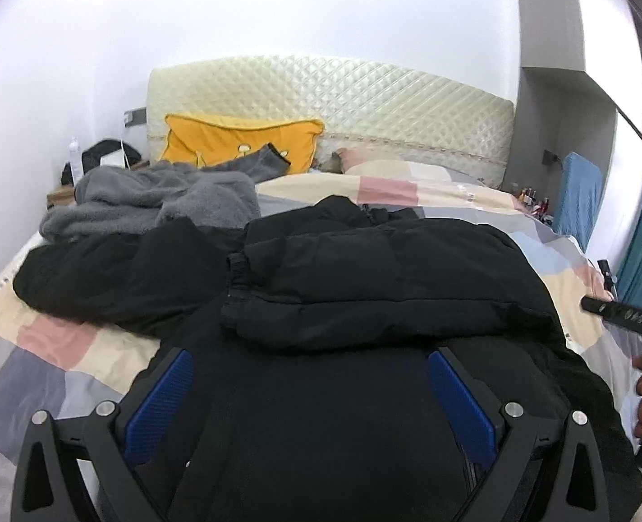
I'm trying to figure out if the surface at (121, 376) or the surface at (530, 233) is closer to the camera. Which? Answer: the surface at (121, 376)
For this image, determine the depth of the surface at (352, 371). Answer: 22.4 cm
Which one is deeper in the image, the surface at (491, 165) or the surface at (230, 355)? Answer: the surface at (491, 165)
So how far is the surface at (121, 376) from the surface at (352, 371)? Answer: 24.4 cm
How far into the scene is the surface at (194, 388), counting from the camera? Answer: 20.6 cm
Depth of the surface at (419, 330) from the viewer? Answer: 24.8 cm
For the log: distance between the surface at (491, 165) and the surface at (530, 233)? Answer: 60.7 cm
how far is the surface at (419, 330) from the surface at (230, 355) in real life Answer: 18.2 cm
